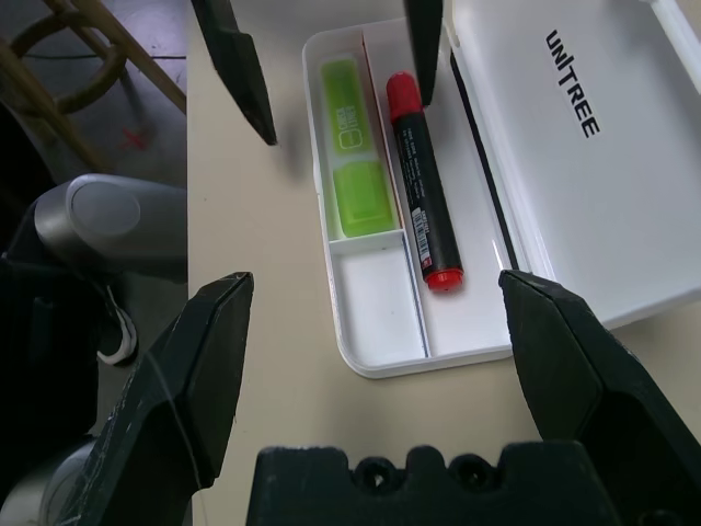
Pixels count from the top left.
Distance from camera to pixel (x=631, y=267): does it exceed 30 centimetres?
no

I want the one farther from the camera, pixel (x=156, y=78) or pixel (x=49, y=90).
pixel (x=49, y=90)

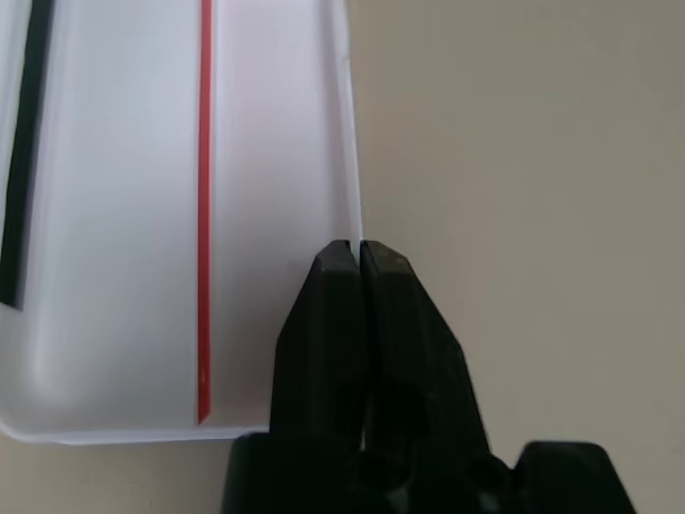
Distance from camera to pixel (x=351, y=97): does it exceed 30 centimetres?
no

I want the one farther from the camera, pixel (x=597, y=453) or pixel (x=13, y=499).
pixel (x=13, y=499)

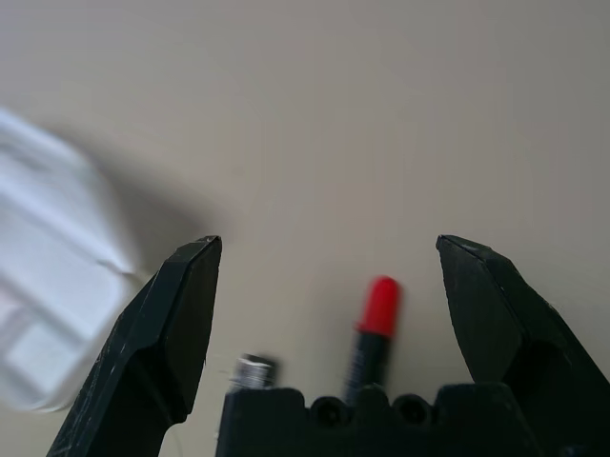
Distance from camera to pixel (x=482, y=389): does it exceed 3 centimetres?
yes

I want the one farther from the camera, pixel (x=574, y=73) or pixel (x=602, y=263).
pixel (x=574, y=73)

